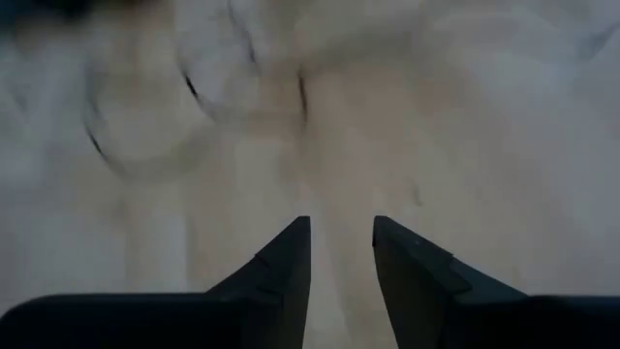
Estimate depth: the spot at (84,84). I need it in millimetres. Roughly 293 millimetres
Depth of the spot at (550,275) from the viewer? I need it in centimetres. Roughly 14.9 centimetres
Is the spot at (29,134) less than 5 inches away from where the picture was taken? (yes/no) No
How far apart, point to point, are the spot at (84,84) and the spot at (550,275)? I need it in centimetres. Roughly 38.1 centimetres
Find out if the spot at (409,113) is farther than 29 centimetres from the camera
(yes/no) No
